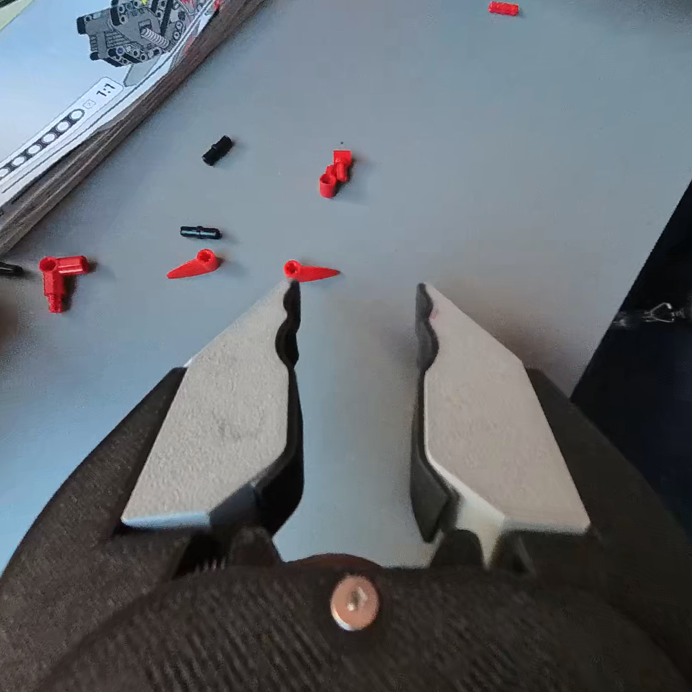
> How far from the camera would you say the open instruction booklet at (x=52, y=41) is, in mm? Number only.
191
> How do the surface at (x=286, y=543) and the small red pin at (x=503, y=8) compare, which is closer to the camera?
surface at (x=286, y=543)
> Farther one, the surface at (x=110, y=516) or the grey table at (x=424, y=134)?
grey table at (x=424, y=134)
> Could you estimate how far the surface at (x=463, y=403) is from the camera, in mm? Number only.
84
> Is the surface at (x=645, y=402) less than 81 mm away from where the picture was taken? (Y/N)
N
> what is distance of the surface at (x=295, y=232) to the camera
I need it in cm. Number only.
18.2
